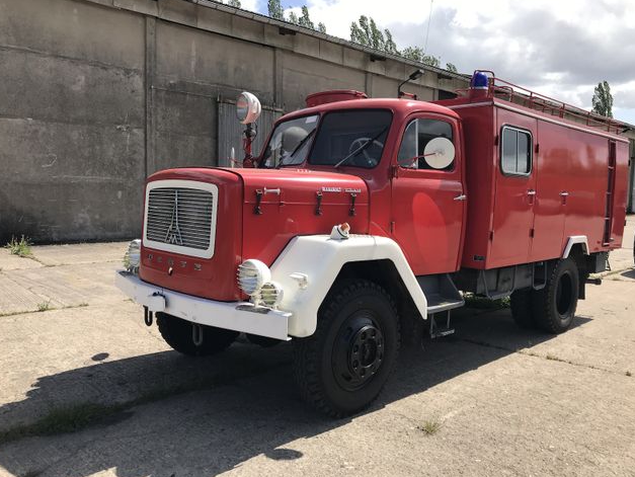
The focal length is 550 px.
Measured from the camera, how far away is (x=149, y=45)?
41.4 feet

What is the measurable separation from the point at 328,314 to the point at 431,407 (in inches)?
47.9

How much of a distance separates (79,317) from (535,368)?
4952mm

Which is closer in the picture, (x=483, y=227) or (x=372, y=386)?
(x=372, y=386)

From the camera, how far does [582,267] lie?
7.24 meters

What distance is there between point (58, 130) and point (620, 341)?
10.9m

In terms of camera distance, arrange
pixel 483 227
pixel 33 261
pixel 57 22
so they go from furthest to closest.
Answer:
pixel 57 22 → pixel 33 261 → pixel 483 227

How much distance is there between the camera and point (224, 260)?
3618mm

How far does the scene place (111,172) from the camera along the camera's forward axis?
490 inches

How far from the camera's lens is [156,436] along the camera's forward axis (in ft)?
11.9

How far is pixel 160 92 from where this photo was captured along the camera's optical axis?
1293 centimetres

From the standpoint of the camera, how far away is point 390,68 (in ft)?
61.0

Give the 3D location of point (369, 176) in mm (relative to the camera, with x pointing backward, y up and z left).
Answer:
(-4423, 496, -415)

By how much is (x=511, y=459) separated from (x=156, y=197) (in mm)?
3098

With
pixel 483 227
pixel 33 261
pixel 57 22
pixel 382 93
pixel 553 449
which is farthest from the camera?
pixel 382 93

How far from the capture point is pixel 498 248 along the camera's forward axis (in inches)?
212

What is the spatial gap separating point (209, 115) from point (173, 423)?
11031mm

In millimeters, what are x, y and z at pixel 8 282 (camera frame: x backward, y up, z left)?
(-7922, -627, 4451)

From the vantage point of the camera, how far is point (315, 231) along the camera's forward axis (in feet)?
13.2

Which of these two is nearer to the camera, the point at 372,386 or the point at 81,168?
the point at 372,386

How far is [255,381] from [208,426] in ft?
3.13

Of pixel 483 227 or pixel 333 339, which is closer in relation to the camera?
pixel 333 339

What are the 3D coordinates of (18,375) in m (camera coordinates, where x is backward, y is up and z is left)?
(-4.61, -1.15, 2.51)
